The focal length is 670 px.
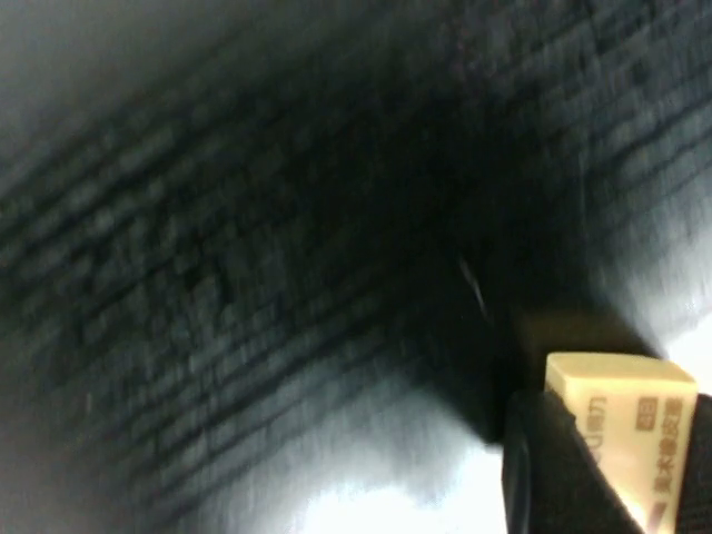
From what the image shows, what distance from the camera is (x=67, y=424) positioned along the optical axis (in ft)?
0.424

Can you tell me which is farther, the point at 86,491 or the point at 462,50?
the point at 86,491

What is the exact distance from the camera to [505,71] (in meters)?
0.113

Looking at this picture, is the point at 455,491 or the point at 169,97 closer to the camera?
the point at 169,97

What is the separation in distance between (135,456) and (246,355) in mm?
32

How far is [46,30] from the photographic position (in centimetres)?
11.0

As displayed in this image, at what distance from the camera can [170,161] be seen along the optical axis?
0.116 meters

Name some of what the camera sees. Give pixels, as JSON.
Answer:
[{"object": "eraser", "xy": [623, 427]}]

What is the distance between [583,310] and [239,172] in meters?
0.067

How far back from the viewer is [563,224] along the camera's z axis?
121mm

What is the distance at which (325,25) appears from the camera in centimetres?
11.0

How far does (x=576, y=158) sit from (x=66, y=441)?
108mm

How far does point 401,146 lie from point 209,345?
0.170 feet

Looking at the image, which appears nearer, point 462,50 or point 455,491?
point 462,50

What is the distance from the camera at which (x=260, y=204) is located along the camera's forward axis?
118 mm

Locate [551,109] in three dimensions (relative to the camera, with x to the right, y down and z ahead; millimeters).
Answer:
(34, -29, 116)

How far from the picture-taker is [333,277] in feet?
0.402

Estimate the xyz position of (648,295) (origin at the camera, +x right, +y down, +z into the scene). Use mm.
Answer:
(55, 4, 125)
